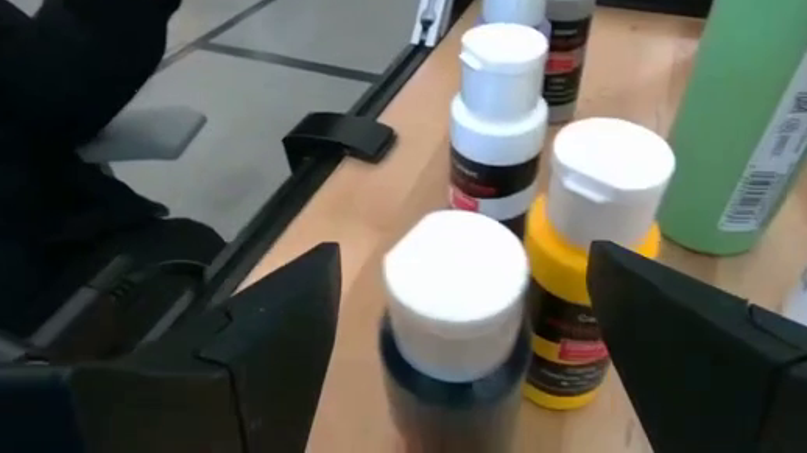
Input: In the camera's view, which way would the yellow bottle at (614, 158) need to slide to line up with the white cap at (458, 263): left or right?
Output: Left
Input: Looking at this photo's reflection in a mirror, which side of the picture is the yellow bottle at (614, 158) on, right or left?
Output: Left
